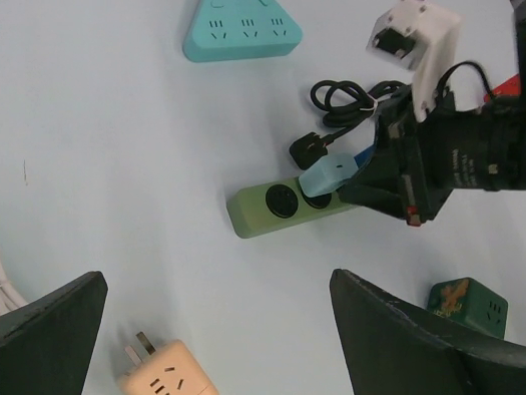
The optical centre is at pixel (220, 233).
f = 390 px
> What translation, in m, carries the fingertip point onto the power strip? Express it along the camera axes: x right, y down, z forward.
(0.027, -0.032, 0.241)
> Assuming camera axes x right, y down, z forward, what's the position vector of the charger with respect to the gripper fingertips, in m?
(0.108, -0.074, 0.230)
